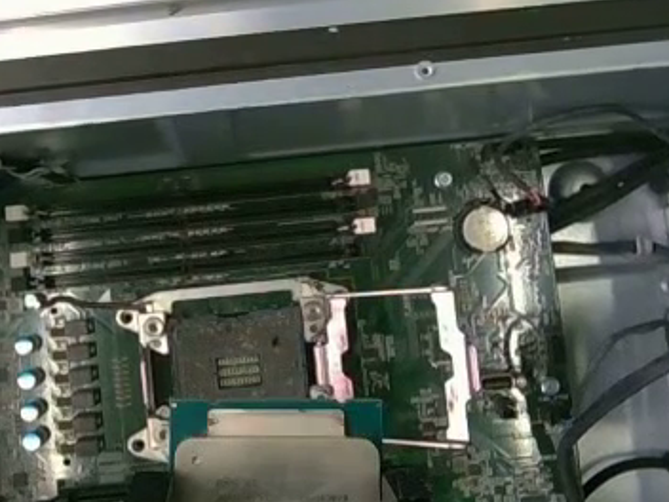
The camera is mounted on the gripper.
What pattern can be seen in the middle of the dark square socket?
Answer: A small grid of light marks
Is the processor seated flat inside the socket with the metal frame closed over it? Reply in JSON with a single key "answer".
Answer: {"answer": "no"}
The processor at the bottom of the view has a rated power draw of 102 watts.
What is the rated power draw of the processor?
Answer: 102 watts
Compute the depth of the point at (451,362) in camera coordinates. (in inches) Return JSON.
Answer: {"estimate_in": 12.8}
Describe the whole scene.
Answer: A green circuit board sits inside a metal case, with long dark memory slots and an open processor socket. A processor with a silver metal top is in front of the socket at the bottom of the view. Dark cables run along the right side, near a round silver battery.
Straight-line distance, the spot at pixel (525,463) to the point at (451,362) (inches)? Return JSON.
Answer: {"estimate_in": 2.4}
